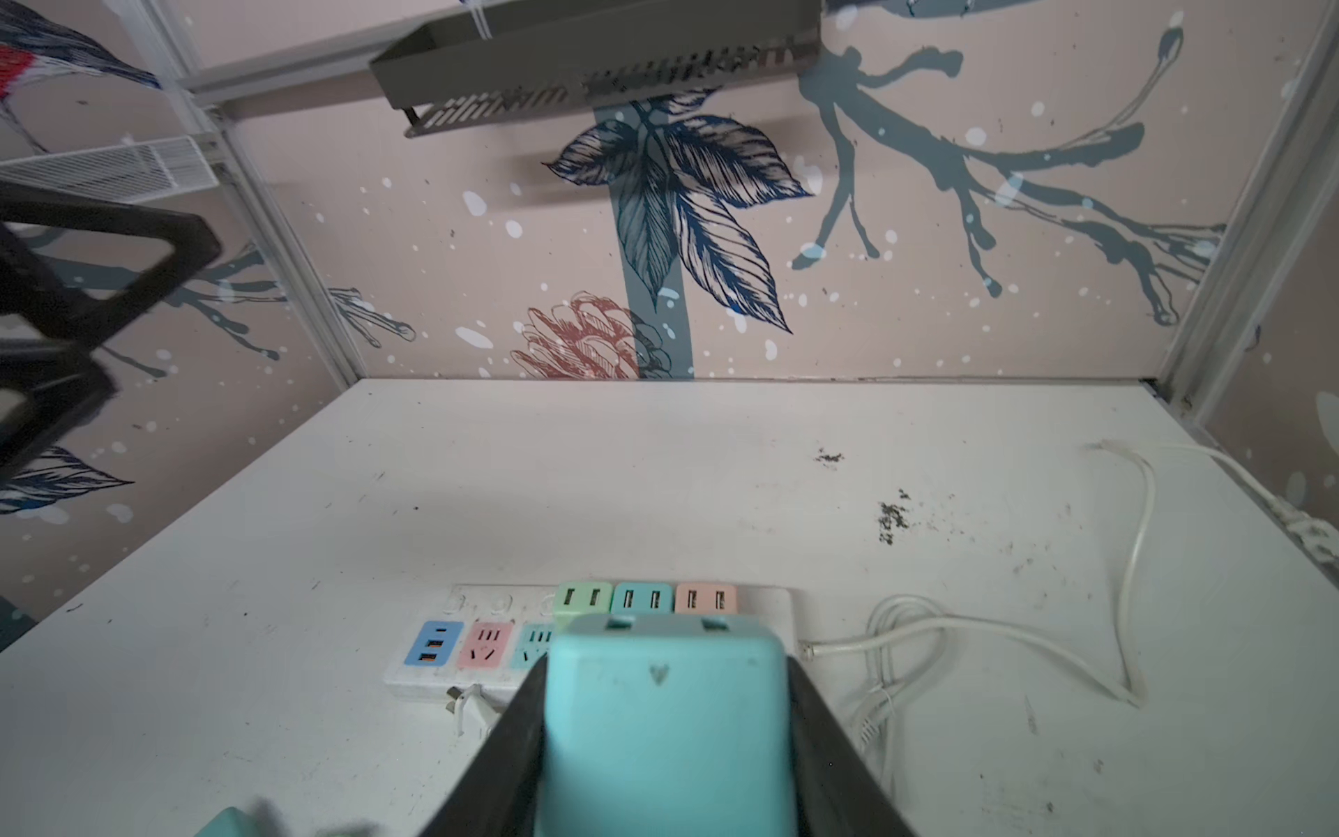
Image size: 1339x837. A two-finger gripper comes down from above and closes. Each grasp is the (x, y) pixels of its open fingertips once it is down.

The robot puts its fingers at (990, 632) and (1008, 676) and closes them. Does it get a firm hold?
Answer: Yes

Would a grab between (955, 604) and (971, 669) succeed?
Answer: Yes

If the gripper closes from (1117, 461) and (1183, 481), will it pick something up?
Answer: No

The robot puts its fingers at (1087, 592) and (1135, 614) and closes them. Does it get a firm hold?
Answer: No

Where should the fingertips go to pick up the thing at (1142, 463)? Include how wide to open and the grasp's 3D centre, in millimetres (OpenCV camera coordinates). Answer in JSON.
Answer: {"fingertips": [[1119, 506], [1161, 519]], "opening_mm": 26, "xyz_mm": [387, 78, 384]}

